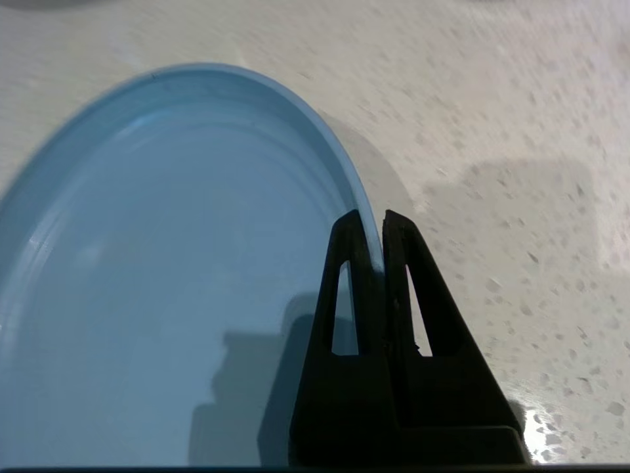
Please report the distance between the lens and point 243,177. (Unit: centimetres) 18.8 cm
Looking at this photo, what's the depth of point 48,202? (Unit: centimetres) 21.8 cm
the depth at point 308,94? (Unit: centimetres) 21.1 cm
